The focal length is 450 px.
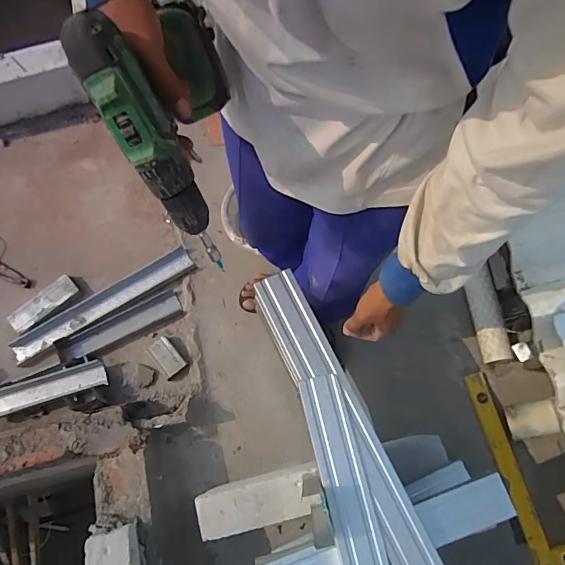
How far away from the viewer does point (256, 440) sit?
1190mm

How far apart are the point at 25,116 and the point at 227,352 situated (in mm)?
1047

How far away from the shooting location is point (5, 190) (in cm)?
146.1

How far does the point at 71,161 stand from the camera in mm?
1514

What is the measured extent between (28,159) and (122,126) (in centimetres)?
134.9

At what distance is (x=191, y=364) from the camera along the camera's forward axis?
49.24 inches

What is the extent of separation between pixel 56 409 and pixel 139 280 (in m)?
0.439

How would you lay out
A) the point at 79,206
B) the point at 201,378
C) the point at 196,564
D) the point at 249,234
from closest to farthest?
the point at 249,234, the point at 196,564, the point at 201,378, the point at 79,206

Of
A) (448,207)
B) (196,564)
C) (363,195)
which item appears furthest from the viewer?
(196,564)

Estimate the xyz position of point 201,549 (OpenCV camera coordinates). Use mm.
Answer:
(-211, 692, 1057)

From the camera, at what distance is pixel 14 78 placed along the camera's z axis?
4.560 ft

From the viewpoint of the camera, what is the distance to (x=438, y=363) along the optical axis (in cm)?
125.4

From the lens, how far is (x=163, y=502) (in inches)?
41.04

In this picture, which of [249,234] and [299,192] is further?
[249,234]

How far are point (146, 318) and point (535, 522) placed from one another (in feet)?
3.890

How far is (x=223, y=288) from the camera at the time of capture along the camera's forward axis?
1337mm

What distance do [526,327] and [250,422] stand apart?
78.6cm

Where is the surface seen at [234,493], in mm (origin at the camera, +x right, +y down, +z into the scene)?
(-114, 491, 971)

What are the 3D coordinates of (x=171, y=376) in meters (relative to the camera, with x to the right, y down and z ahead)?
(-0.318, 0.272, 1.231)

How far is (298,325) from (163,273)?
0.689 metres

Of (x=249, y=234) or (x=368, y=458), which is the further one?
(x=249, y=234)

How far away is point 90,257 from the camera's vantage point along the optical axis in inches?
54.54

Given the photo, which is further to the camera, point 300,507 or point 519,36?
point 300,507
